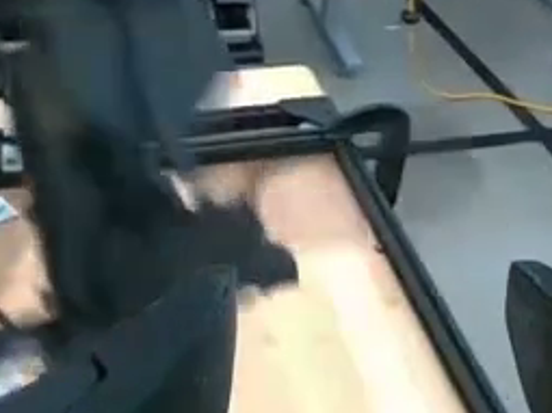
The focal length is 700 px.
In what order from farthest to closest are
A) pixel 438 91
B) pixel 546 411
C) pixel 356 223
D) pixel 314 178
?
pixel 438 91
pixel 314 178
pixel 356 223
pixel 546 411

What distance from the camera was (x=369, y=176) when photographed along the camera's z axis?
2.269 feet

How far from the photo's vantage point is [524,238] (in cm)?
195.9

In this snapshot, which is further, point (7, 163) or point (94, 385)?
point (7, 163)

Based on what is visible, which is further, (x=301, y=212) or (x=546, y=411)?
(x=301, y=212)

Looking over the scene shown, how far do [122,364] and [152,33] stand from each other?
19.5cm

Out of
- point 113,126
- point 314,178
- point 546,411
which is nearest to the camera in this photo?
point 546,411

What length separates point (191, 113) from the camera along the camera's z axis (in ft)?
0.821

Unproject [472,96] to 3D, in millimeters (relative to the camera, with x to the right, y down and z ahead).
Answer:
(734, -410, 2561)

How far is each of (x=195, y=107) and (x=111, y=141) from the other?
3.3cm

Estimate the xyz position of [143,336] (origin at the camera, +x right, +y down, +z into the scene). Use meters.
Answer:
(-0.015, 0.014, 0.080)

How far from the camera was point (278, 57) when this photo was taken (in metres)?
2.715

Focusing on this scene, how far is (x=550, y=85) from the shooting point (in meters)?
2.660

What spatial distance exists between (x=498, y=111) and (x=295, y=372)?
2160 millimetres

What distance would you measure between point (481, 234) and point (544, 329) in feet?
6.415

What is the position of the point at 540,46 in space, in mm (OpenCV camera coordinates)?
(1126, -681, 2907)

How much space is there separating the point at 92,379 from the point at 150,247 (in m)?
0.219

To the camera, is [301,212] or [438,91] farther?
[438,91]

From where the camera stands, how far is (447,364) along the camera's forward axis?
538 mm

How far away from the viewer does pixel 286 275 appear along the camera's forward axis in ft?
1.230

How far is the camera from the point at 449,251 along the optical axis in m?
1.906

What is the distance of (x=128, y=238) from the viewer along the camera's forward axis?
0.949ft

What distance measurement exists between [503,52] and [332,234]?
247.3cm
